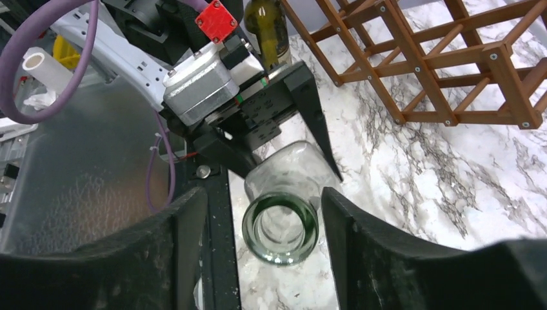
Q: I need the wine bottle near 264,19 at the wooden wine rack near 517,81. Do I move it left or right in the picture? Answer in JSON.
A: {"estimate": "right"}
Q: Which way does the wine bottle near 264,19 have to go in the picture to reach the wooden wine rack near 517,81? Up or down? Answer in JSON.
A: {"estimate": "down"}
